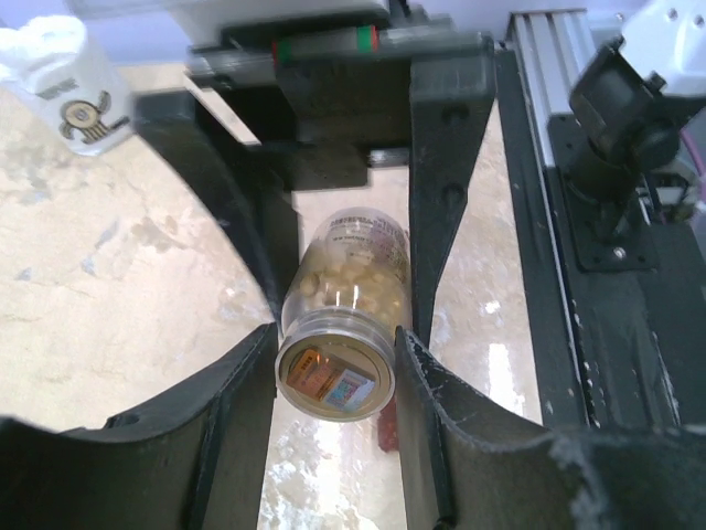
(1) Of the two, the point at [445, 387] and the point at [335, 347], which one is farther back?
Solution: point at [335, 347]
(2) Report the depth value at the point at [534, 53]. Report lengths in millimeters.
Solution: 551
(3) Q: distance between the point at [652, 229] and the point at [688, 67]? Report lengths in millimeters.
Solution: 174
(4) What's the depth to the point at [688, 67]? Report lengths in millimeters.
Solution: 284
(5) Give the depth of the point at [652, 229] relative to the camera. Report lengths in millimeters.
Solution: 414
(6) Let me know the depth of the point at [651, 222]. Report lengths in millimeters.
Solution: 418
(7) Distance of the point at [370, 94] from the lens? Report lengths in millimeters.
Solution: 135
